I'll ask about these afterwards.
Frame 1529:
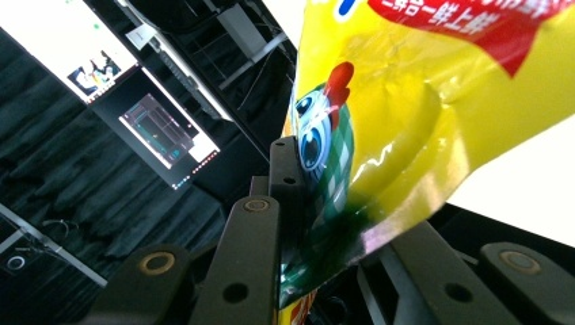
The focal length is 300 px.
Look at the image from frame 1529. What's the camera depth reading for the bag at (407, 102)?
0.2 ft
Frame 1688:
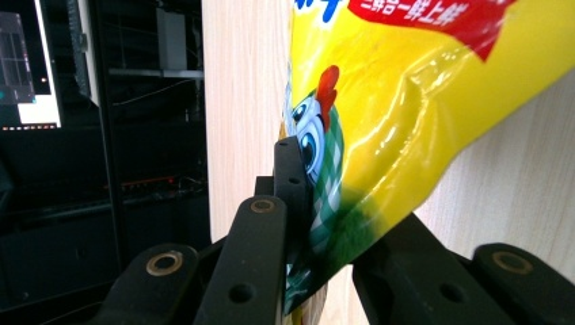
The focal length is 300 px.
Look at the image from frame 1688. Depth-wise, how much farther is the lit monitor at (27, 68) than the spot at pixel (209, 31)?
2.5 ft
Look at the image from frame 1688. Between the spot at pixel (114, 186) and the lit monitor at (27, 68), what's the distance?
2.4 ft
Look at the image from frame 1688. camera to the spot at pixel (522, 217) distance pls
0.6 ft
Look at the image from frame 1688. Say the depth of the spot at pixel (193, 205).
5.5 ft
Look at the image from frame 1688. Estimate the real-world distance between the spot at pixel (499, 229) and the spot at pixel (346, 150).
0.6 ft
